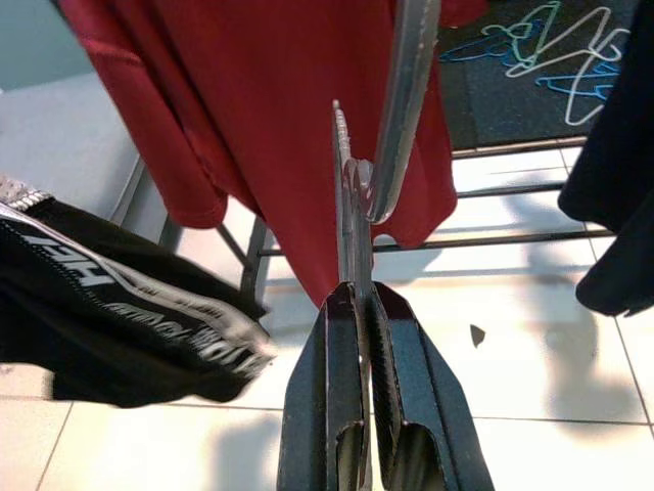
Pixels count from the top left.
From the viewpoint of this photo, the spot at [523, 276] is 87 cm away.
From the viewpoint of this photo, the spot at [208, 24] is 35 cm away.
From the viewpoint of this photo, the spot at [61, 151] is 89 cm away.
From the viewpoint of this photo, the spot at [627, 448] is 67 cm away.
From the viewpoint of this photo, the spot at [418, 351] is 8 cm away.
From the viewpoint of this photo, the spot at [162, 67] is 36 cm away.
